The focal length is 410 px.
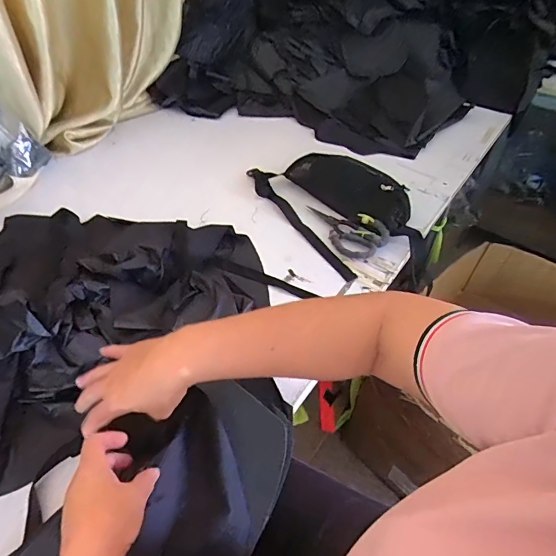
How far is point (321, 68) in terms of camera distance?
1.144 metres

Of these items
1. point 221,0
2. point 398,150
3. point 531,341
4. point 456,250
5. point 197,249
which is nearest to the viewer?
point 531,341

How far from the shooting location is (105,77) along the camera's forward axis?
0.902 metres

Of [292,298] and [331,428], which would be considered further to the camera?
[331,428]

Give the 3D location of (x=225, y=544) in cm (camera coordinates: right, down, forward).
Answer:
(-5.3, 27.0, 41.7)

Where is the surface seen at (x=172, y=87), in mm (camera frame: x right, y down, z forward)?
(-297, -538, 1166)

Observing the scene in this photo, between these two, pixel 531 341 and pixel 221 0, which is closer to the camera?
pixel 531 341

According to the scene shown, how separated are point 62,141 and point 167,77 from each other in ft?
1.188

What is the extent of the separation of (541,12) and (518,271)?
0.985 meters

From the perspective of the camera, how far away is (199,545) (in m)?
0.399

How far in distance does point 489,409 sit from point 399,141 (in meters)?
0.991

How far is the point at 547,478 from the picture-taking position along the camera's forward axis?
8.47 inches

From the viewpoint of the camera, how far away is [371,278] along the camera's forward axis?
2.400ft

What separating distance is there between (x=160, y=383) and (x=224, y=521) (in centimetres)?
16.9

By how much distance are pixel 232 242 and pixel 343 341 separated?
438 mm

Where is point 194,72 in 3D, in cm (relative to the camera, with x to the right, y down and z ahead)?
(-23.5, -57.5, 115.4)

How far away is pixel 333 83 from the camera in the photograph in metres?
1.133

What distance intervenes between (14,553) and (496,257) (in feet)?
3.817

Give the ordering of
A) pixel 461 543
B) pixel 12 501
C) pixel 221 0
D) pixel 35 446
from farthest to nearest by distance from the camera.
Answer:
pixel 221 0, pixel 35 446, pixel 12 501, pixel 461 543

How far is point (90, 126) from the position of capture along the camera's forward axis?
0.976 metres

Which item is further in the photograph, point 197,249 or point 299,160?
point 299,160

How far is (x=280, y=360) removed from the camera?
386mm

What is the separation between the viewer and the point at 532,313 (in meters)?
1.131
